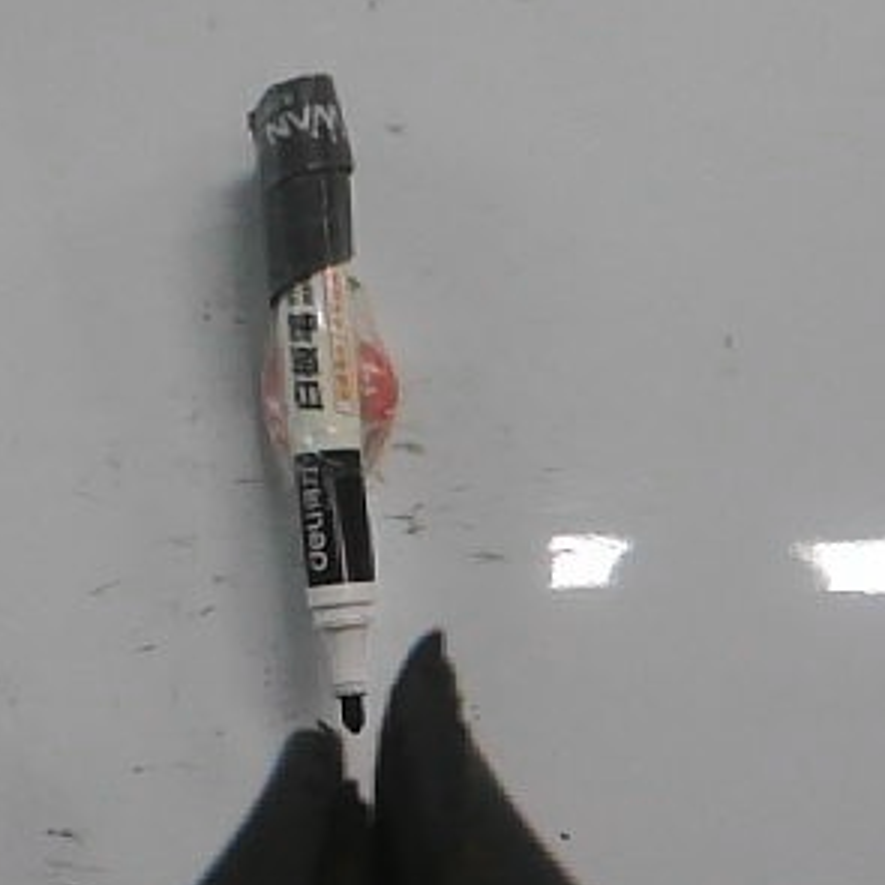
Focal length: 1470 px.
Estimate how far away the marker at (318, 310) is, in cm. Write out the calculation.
Actual size ≈ 13.6 cm
Opposite edges: (294, 80), (363, 718)
Size in pixels = √((363 − 294)² + (718 − 80)²) = 642 px
Distance from the camera = focal length × actual size / size in pixels = 1470 × 13.6 / 642 = 31.1 cm
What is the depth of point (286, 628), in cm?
33.8
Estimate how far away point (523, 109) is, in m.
0.350
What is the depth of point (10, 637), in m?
0.343
